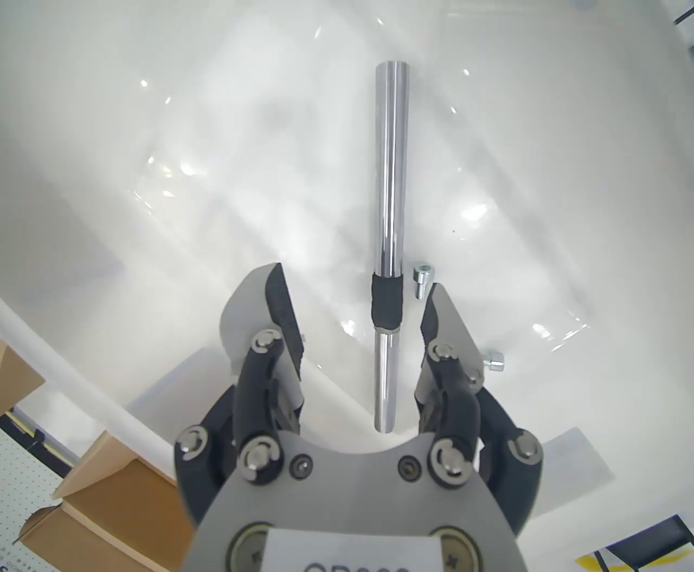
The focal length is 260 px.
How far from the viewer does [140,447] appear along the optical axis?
0.361 ft

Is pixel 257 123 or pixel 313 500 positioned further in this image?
pixel 257 123

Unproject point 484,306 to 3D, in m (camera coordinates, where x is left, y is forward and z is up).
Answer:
(-0.089, 0.157, -0.011)

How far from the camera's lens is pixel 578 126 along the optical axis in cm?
10.8

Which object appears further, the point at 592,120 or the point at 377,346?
the point at 377,346

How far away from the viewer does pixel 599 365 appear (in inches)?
6.17

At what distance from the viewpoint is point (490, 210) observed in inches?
5.27

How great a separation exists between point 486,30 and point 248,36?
0.351 feet

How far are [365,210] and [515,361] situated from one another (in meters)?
0.140

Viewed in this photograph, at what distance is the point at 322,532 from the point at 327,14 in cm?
18.2

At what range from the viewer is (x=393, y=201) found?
13.2 centimetres

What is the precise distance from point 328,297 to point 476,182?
0.105 metres

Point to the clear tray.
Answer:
[216, 161]

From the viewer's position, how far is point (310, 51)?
0.116m

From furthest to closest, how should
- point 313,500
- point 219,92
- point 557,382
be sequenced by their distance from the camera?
1. point 557,382
2. point 219,92
3. point 313,500

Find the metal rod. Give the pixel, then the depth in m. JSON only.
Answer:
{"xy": [391, 179], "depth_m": 0.127}

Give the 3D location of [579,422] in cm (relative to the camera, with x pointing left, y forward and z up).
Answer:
(-17.8, 17.9, -10.0)

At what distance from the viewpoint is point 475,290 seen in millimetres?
154

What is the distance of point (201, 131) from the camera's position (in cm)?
13.7
